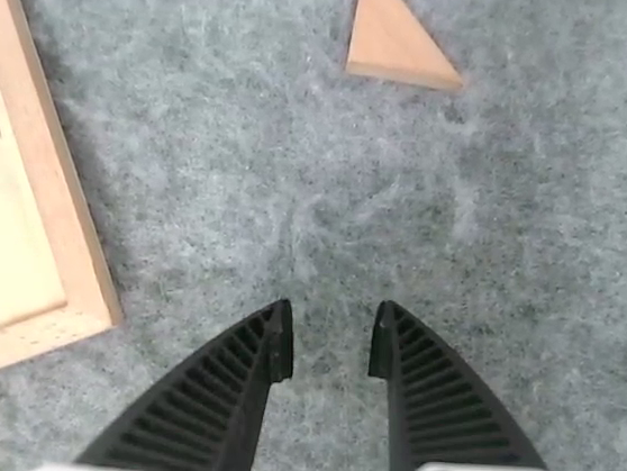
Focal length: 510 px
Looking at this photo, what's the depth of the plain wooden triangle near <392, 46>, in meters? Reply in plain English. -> The plain wooden triangle near <392, 46> is at a depth of 0.150 m.
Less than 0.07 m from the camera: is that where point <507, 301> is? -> No
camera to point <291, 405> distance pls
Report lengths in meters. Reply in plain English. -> The estimated depth of point <291, 405> from the camera is 0.147 m.
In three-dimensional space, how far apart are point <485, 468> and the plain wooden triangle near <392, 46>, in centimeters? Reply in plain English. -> The 3D distance between point <485, 468> and the plain wooden triangle near <392, 46> comes to 11.6 cm.
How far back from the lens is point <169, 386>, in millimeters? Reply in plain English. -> Point <169, 386> is at a depth of 93 mm.
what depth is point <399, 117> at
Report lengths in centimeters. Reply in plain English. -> The distance from the camera to point <399, 117> is 15.5 cm.
